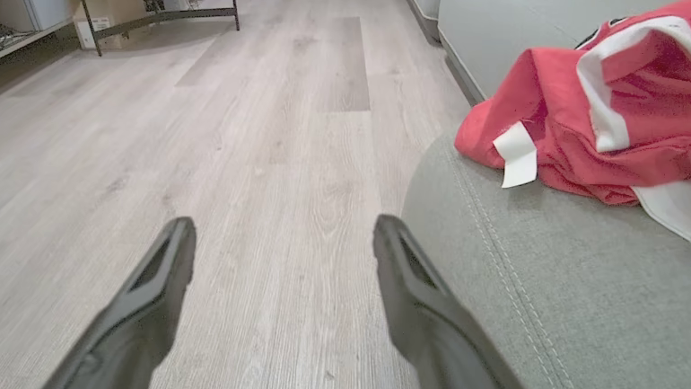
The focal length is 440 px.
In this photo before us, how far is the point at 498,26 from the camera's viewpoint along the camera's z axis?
1.066m

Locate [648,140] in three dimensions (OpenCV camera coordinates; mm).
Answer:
(205, -38, 334)

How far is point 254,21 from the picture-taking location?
246.5 cm

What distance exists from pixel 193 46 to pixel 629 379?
87.42 inches

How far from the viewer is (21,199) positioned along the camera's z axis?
1.051 m

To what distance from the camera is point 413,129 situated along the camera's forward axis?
4.178 ft

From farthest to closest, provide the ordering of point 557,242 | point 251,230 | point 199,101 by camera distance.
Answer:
1. point 199,101
2. point 251,230
3. point 557,242

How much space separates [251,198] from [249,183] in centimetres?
6.1

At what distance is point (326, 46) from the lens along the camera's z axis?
197.9 cm

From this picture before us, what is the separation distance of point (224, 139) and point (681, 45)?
1116mm

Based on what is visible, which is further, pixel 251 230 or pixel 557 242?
pixel 251 230

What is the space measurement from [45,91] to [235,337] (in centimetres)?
162.1

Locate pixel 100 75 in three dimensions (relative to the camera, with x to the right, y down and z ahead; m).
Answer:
(-1.081, -0.522, 1.829)

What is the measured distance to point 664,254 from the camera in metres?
0.322

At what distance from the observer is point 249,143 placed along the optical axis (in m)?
1.248

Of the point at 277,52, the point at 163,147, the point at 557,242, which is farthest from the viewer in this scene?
the point at 277,52

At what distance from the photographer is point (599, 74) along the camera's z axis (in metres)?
0.334

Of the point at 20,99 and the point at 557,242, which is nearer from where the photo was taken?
the point at 557,242

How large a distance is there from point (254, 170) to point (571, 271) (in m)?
0.893

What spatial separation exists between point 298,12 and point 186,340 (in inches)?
90.22

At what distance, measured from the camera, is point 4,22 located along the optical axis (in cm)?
183.7

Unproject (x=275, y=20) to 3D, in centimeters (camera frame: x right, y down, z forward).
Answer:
(-39.2, -99.3, 246.9)

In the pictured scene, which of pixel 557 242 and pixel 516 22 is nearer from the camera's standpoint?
pixel 557 242
